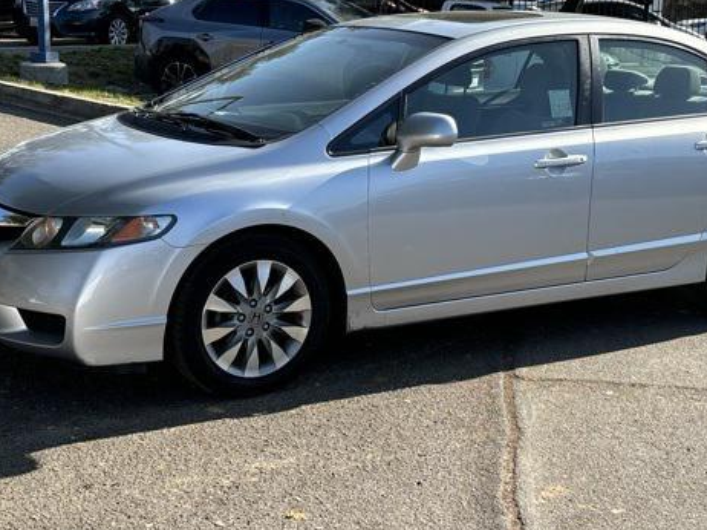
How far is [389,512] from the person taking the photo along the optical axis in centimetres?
410

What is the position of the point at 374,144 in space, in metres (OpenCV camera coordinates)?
(0.09, -0.54, 5.27)

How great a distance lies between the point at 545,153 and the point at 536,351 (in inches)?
40.7

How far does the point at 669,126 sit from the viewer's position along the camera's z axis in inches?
237

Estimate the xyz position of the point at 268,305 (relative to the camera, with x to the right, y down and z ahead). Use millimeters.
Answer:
(-365, 175, 5069)

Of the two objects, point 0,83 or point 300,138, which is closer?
point 300,138

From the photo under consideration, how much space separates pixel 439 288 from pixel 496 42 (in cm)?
125

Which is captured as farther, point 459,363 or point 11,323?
point 459,363

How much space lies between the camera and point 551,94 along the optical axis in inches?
228

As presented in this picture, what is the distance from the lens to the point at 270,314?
5.08 metres

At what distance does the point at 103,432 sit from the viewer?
474 centimetres

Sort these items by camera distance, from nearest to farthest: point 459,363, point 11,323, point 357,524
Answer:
point 357,524, point 11,323, point 459,363

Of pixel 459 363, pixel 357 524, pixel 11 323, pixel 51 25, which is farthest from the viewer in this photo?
pixel 51 25

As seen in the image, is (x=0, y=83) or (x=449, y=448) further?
(x=0, y=83)

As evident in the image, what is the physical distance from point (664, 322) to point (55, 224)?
11.4 ft

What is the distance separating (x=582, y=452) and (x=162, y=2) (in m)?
17.0

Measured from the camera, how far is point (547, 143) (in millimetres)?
5628

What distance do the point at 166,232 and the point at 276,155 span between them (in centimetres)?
64

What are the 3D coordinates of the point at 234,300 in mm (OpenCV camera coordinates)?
(-502, 152, 4988)

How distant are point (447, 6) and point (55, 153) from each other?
806 inches

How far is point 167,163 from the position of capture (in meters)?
5.05

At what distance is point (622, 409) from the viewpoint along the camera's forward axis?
516 centimetres

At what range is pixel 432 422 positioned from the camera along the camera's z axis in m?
4.95
